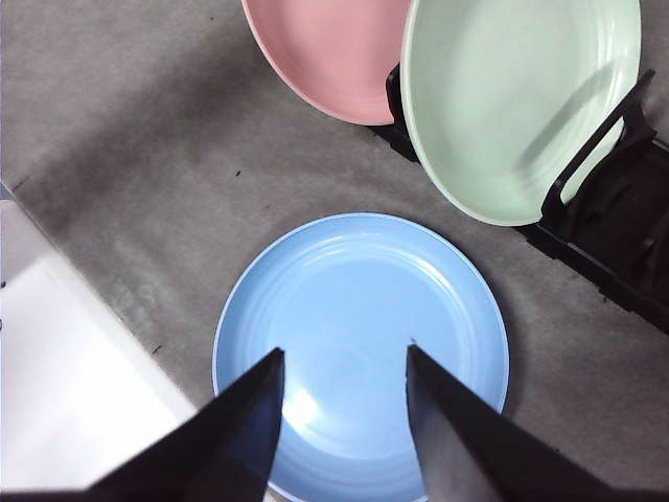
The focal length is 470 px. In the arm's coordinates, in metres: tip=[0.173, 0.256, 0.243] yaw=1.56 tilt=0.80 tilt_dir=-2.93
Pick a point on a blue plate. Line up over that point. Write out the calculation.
Blue plate: at (361, 303)
Where the gripper would land: (411, 417)
Error right in the image: about -0.032 m
Error up in the image: about 0.079 m
Image right, in the arm's axes = (cos(yaw), sin(yaw)) = (cos(1.56), sin(1.56)) = (0.011, 1.000)
Image up, in the arm's axes = (-sin(yaw), cos(yaw)) = (-1.000, 0.011)
Move = error right * image right + error up * image up = -0.032 * (0.011, 1.000) + 0.079 * (-1.000, 0.011) = (-0.079, -0.031) m
New position = tip + move = (0.173, 0.256) + (-0.079, -0.031) = (0.094, 0.225) m
Distance to move = sqrt((-0.079)^2 + (-0.031)^2) = 0.085 m
Already lined up (within 0.02 m)? 0.085 >= 0.02, so no
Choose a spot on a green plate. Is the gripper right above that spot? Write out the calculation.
Green plate: at (512, 105)
Where the gripper would land: (411, 417)
Error right in the image: about 0.083 m
Error up in the image: about 0.199 m
Image right, in the arm's axes = (cos(yaw), sin(yaw)) = (cos(1.56), sin(1.56)) = (0.011, 1.000)
Image up, in the arm's axes = (-sin(yaw), cos(yaw)) = (-1.000, 0.011)
Move = error right * image right + error up * image up = 0.083 * (0.011, 1.000) + 0.199 * (-1.000, 0.011) = (-0.198, 0.085) m
New position = tip + move = (0.173, 0.256) + (-0.198, 0.085) = (-0.025, 0.341) m
Distance to move = sqrt((-0.198)^2 + 0.085^2) = 0.215 m
Lined up (within 0.02 m)? 0.215 >= 0.02, so no
